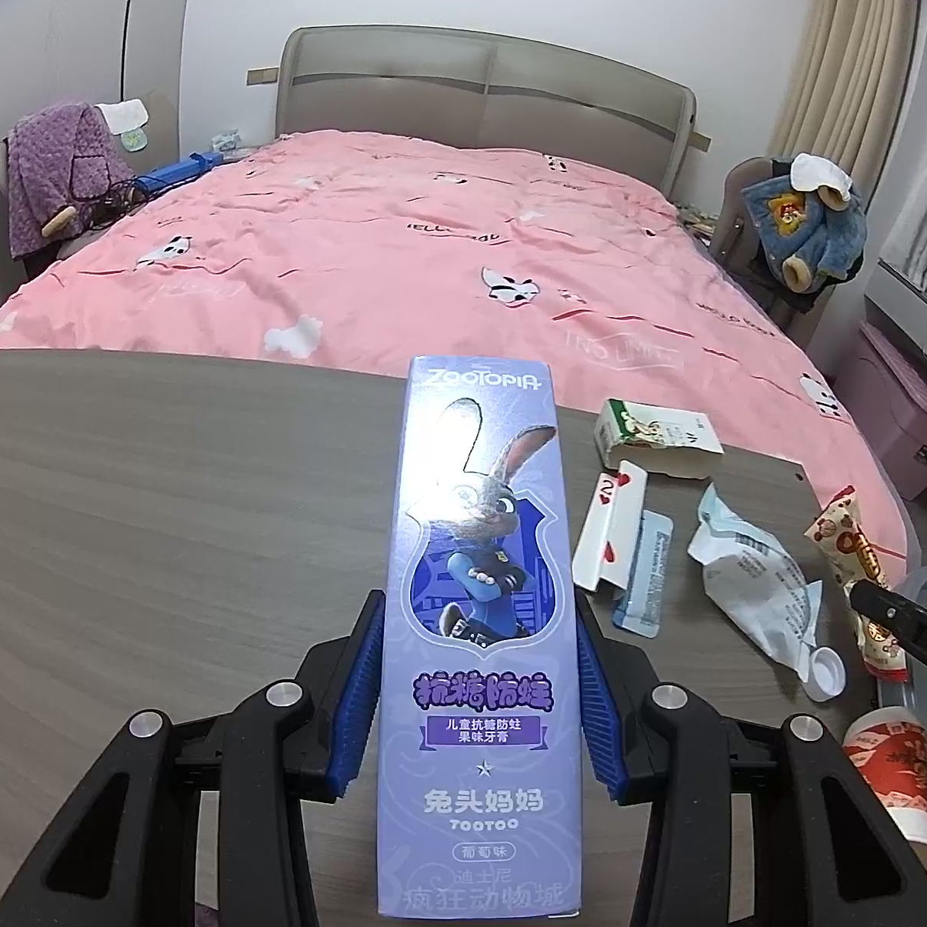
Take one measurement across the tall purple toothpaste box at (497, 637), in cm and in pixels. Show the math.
Actual size ≈ 4.1 cm
Opposite edges: (385, 637), (575, 637)
Size in the image = 575 − 385 = 190 px
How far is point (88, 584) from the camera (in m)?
0.18
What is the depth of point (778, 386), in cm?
57.5
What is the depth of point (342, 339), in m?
0.43
